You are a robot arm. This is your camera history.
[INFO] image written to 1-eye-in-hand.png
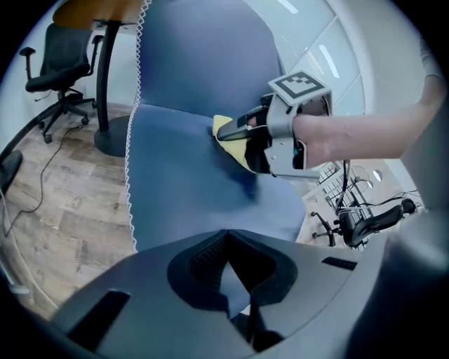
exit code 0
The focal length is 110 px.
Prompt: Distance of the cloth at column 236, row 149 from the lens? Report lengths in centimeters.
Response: 18.8 centimetres

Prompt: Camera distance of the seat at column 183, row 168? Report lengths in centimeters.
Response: 14.4 centimetres

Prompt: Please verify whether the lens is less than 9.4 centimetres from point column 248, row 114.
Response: No

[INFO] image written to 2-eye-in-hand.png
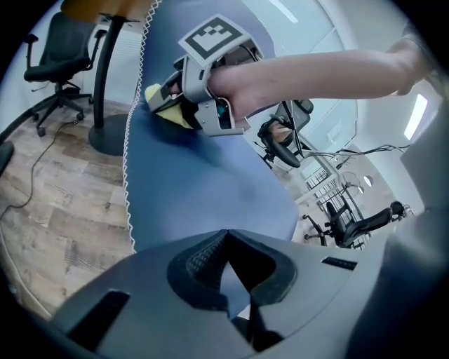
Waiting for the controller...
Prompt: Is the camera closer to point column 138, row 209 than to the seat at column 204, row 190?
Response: Yes

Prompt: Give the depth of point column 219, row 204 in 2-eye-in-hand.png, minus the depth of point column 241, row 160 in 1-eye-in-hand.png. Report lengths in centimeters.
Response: -4.5 centimetres

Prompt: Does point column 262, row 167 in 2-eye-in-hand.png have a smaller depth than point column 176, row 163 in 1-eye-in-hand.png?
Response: No

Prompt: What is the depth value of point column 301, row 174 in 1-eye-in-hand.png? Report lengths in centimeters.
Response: 10.3 centimetres

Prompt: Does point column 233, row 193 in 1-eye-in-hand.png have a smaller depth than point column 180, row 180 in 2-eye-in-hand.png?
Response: No

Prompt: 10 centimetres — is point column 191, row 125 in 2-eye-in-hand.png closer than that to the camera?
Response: No

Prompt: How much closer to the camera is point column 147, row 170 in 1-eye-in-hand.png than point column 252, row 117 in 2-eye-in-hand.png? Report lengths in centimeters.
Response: 108.3 centimetres

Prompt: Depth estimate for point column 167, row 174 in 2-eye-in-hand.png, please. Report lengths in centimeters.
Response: 12.6 centimetres

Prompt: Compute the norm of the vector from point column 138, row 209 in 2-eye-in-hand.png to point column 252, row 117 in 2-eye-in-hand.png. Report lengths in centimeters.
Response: 143.9 centimetres

